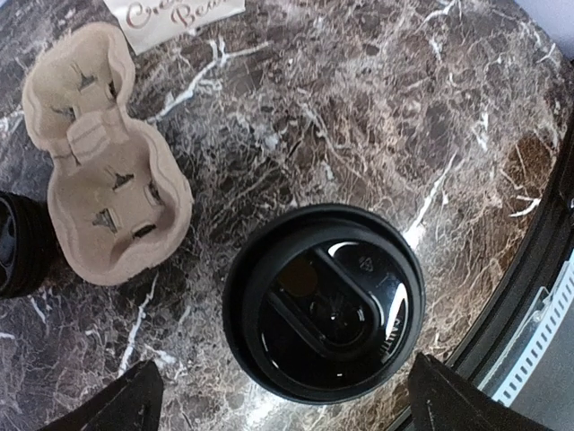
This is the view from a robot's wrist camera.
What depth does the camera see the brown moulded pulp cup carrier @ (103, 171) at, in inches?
Estimated at 8.1 inches.
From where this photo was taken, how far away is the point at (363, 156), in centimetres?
Around 24.2 centimetres.
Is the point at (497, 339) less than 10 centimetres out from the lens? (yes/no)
no
